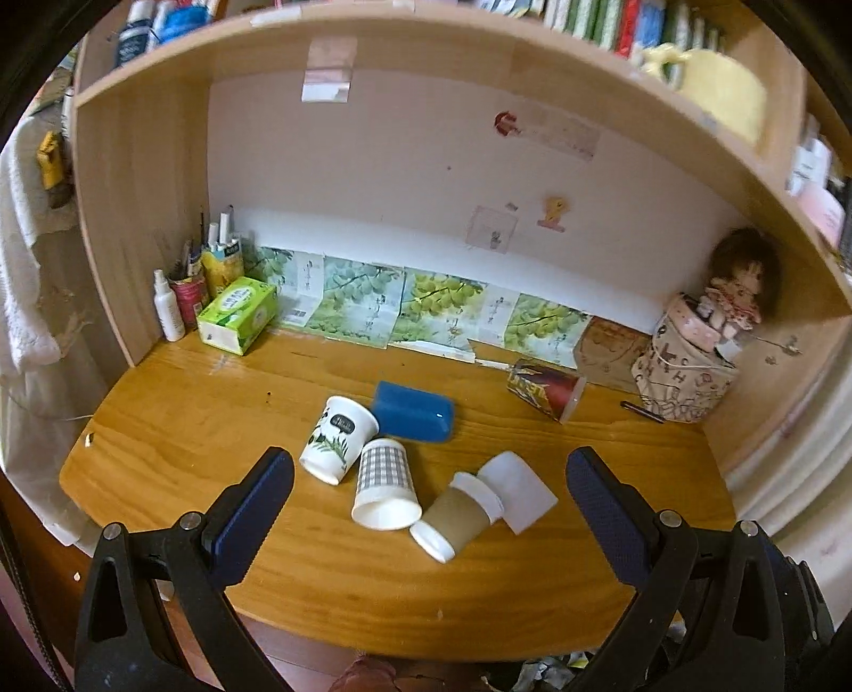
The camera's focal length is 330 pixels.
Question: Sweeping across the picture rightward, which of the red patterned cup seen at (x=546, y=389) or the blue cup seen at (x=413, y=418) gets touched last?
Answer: the red patterned cup

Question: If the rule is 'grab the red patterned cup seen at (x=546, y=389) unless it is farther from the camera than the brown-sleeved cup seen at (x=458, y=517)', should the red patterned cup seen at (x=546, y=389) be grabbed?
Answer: no

